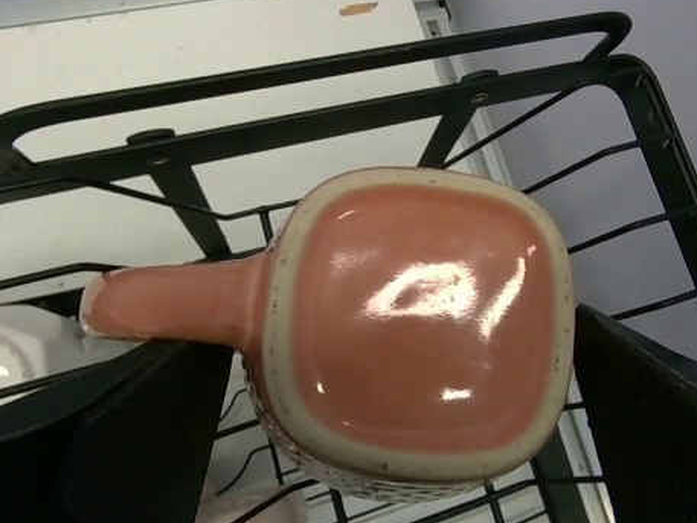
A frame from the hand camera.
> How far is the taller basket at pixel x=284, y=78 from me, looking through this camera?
Approx. 5.6 in.
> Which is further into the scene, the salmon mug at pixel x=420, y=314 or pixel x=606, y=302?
Pixel x=606, y=302.
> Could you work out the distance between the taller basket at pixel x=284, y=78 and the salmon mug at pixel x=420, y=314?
Approx. 2.9 in.
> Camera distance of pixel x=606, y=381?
Approx. 4.6 in.
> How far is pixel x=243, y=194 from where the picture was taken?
Approx. 16.3 in.
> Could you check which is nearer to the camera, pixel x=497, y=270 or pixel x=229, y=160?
Pixel x=497, y=270.
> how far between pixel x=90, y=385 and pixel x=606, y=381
Approx. 3.7 in.
